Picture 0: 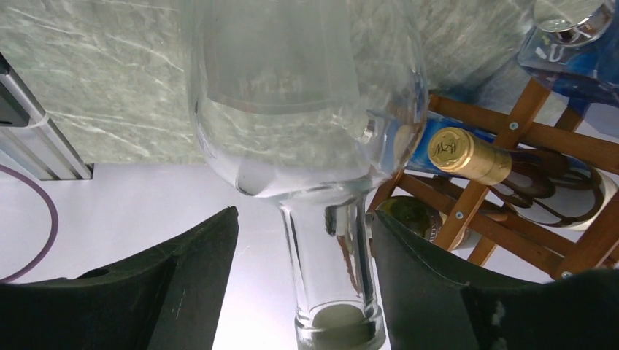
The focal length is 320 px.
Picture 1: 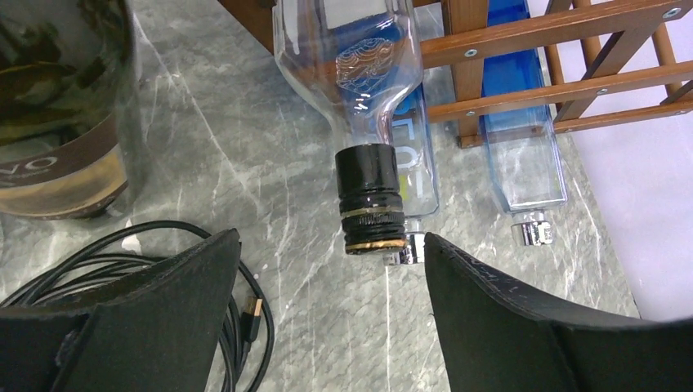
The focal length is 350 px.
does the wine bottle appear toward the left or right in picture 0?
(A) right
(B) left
(A)
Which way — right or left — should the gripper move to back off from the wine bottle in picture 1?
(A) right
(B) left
(A)
